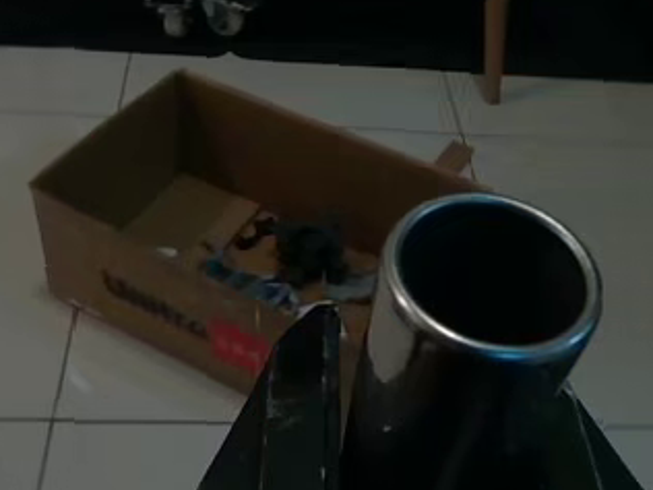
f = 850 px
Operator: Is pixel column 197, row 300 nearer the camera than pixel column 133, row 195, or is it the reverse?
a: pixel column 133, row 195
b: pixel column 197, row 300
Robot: b
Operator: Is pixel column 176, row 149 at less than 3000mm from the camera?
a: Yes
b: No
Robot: a
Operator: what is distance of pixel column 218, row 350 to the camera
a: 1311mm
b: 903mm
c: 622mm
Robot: b
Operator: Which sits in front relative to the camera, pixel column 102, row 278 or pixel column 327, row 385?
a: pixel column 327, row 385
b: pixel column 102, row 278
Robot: a
